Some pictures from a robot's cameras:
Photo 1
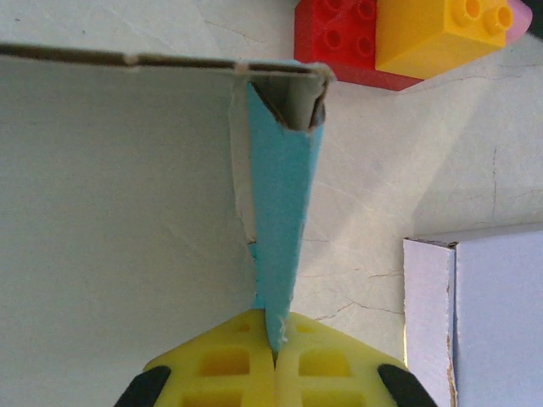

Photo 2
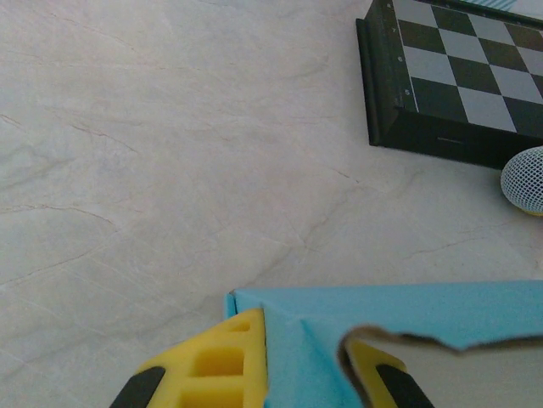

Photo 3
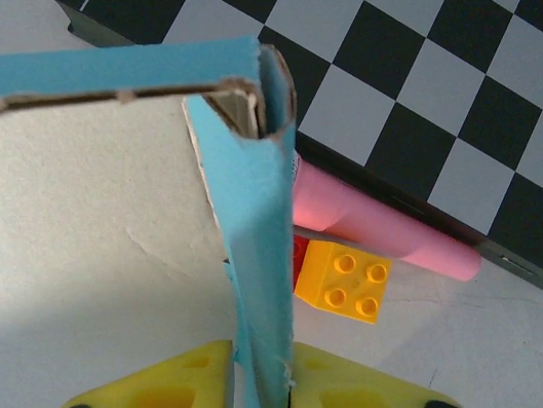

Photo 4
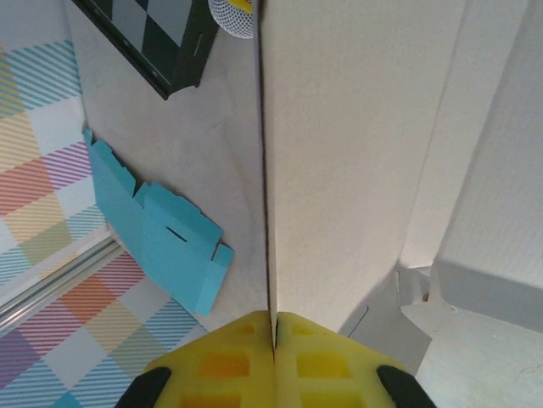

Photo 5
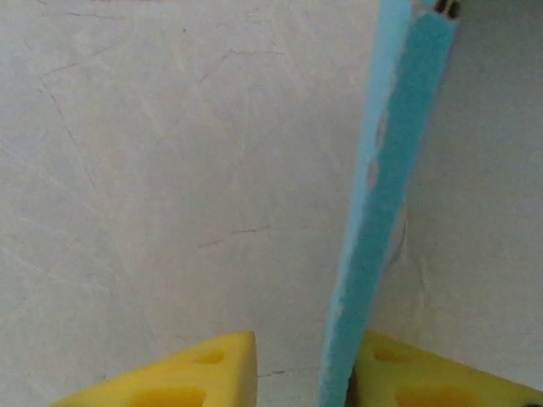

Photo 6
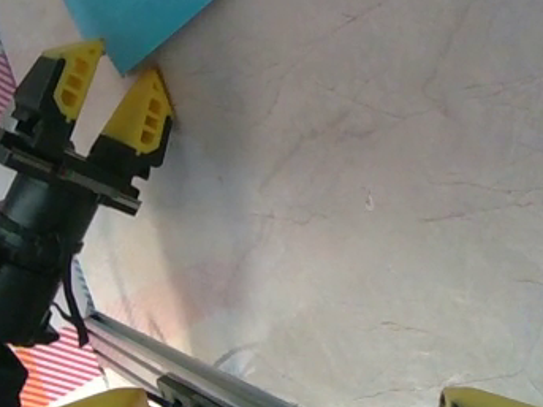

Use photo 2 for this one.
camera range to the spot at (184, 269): 19 centimetres
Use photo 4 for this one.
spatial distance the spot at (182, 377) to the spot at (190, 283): 52 centimetres
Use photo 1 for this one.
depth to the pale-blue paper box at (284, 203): 6 centimetres
